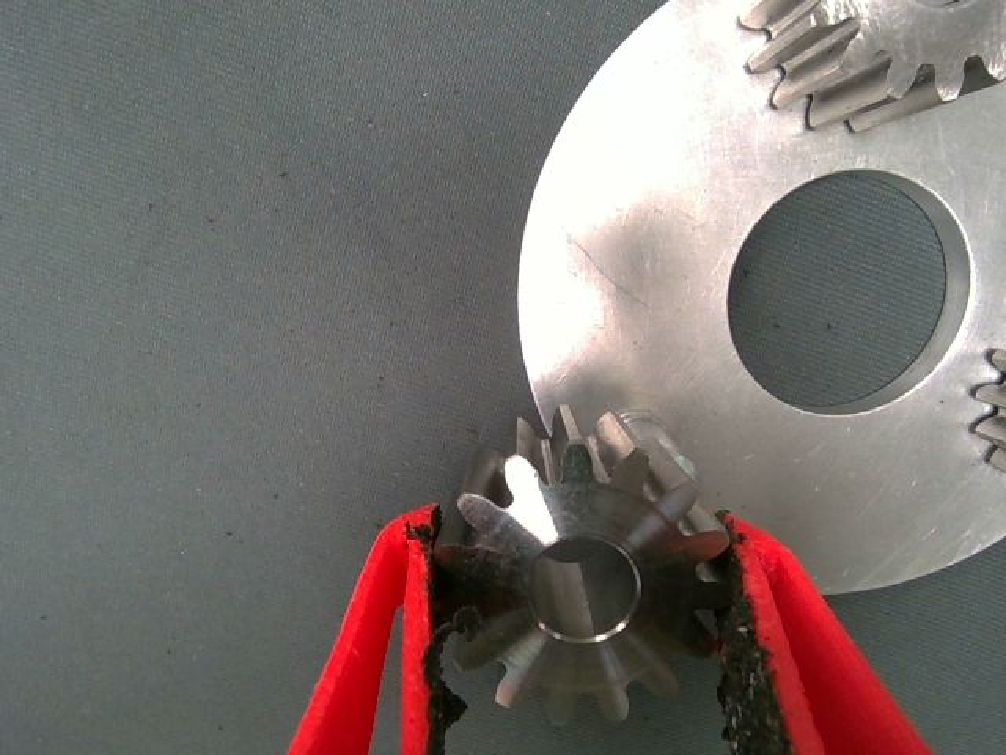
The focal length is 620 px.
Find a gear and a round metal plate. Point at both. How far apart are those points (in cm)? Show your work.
Gear: pixel (585, 543), depth ~ 8.1 cm
Round metal plate: pixel (671, 156), depth ~ 12.8 cm
Gap in the image plane ~ 7.3 cm
Depth gap = 12.8 - 8.1 = 4.7 cm
Distance = sqrt(gap in the image plane**2 + depth gap**2) = sqrt(7.3**2 + 4.7**2) = 8.7 cm
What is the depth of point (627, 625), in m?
0.083
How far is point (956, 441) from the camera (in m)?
0.141
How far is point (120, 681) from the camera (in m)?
0.157
